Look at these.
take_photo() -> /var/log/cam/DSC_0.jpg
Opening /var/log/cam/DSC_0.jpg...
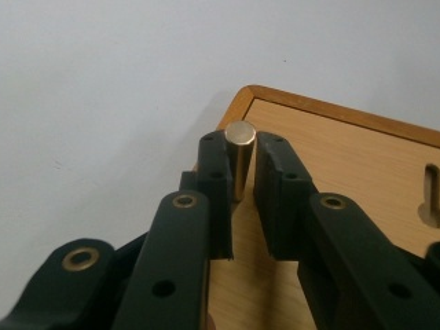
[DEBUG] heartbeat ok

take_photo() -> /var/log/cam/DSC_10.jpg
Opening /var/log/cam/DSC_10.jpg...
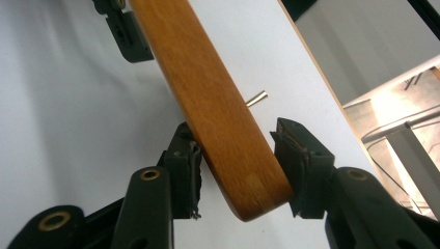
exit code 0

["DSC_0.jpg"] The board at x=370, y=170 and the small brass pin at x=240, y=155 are 2.3 inches apart.
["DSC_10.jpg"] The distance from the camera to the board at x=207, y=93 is 3.5 inches.
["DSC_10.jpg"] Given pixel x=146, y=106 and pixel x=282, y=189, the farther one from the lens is pixel x=146, y=106.
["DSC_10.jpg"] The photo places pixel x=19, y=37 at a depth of 7.0 inches.
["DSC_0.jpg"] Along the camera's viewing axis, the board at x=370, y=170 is 4.6 inches out.
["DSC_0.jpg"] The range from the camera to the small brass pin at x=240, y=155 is 3.7 inches.
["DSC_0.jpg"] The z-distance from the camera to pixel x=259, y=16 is 8.1 inches.
